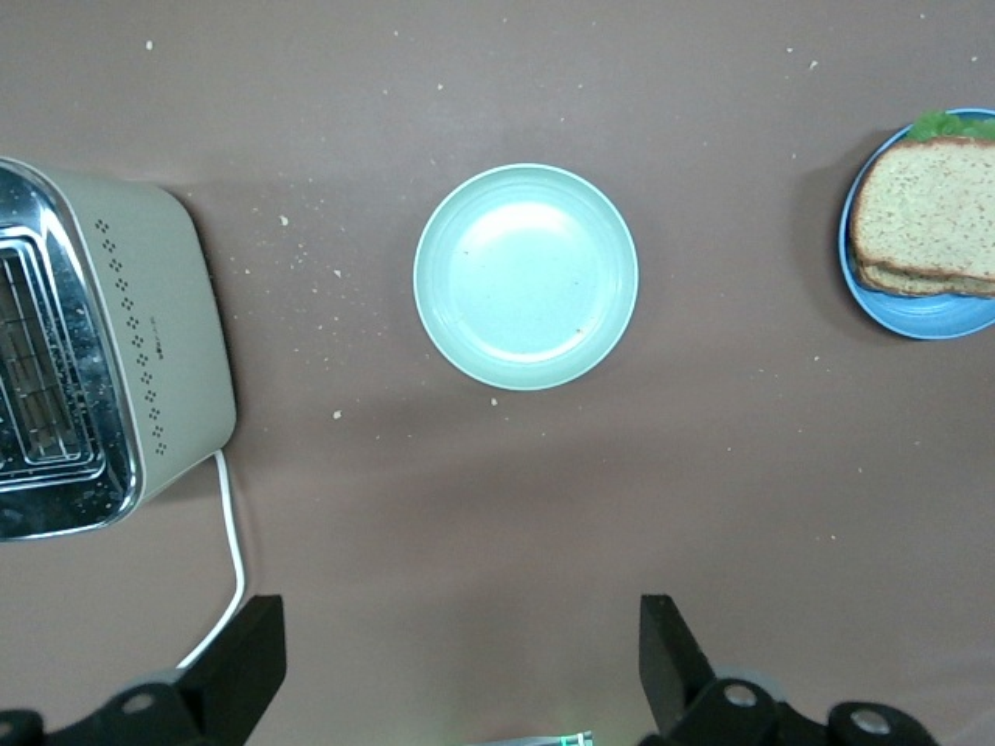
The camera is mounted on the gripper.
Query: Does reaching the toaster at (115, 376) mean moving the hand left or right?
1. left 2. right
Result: 1.
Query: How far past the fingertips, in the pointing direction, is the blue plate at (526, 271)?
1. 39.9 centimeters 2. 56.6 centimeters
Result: 1.
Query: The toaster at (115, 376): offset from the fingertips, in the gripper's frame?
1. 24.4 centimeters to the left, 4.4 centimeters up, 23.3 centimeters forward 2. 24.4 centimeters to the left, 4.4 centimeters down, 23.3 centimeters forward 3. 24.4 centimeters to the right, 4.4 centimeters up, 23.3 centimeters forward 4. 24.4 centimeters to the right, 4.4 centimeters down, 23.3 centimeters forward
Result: 1.
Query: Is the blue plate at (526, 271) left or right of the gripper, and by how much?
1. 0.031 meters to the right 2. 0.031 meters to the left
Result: 1.
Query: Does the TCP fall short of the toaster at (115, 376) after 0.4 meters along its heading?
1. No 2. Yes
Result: 1.
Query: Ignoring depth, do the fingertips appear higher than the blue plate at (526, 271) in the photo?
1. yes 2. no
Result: 2.
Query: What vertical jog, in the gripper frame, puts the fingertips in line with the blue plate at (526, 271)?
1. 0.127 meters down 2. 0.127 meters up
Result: 2.
